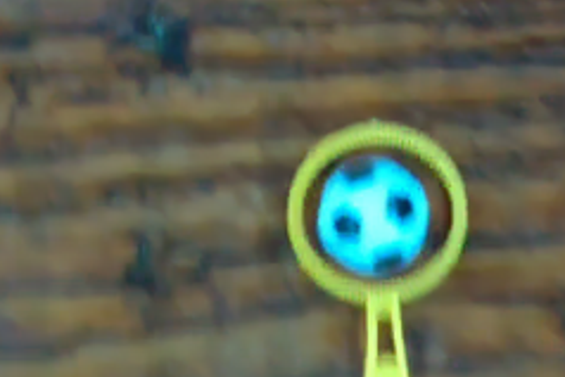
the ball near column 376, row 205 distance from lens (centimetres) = 33
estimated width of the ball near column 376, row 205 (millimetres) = 35
